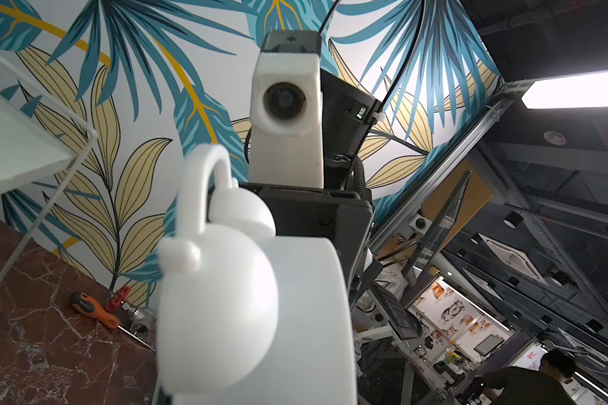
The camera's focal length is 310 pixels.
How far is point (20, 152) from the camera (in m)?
0.20
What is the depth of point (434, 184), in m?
0.77
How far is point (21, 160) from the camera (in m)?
0.19
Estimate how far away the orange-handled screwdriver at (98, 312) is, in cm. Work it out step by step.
Actual size ≈ 10.3 cm
Edges: (70, 296), (119, 324)
Size in pixels = √((119 - 70)² + (324 - 296)²) = 56 px
Depth = focal length × actual size / size in pixels = 310 × 10.3 / 56 = 57.0 cm
